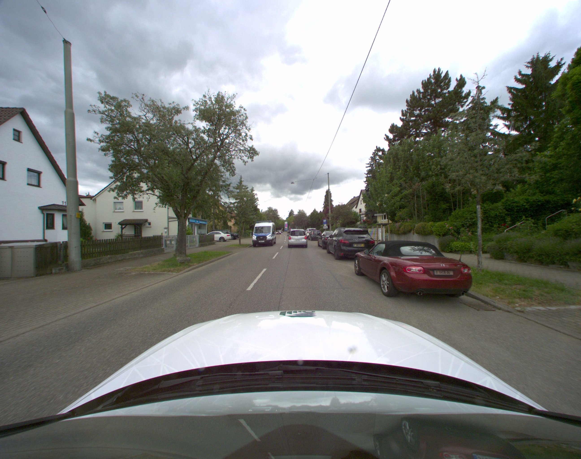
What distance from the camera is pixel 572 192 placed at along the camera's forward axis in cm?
1043

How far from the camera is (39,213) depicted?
1559 cm

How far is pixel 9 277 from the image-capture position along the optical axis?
7.63m

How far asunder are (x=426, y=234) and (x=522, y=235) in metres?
5.38

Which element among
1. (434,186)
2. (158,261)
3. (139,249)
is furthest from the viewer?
(434,186)

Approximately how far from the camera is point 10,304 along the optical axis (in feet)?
15.8

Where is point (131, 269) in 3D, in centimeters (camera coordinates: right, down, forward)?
(-675, 168, 901)

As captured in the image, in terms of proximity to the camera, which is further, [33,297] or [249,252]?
[249,252]

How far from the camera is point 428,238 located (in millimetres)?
13770

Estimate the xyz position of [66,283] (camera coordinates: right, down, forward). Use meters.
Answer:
(-7.06, 1.68, 6.72)

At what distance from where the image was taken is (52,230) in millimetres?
16280

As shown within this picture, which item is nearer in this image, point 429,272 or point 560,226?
point 429,272

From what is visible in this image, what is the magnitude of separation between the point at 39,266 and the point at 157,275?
401 cm

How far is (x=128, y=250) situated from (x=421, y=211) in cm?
1947

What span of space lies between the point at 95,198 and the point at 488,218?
39.4 metres

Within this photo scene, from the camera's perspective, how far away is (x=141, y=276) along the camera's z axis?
25.2ft

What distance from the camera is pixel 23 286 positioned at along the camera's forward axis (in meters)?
6.28

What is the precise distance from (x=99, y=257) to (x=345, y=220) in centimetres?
3127

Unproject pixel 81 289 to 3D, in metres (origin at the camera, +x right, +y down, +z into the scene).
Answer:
(-5.92, 1.69, 6.04)

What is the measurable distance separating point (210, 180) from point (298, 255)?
6814 mm

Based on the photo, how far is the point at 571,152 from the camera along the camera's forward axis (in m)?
10.4

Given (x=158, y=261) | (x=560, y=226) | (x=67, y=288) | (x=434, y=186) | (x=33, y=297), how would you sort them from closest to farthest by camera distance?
(x=33, y=297)
(x=67, y=288)
(x=560, y=226)
(x=158, y=261)
(x=434, y=186)

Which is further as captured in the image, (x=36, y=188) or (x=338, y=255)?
(x=36, y=188)
